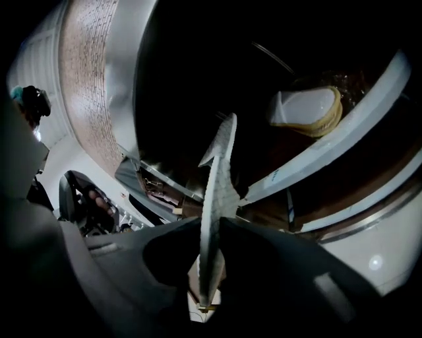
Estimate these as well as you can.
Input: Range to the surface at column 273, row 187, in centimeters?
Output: Roughly 15.6 cm from the viewpoint.
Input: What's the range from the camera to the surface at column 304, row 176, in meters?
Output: Estimated at 0.116 m.
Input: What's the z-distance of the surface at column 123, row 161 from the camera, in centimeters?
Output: About 58.1 cm.
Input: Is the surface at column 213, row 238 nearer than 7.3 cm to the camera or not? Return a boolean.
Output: false
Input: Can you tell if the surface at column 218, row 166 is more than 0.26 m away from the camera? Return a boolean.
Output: false
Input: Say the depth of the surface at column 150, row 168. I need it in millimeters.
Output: The depth is 192 mm.
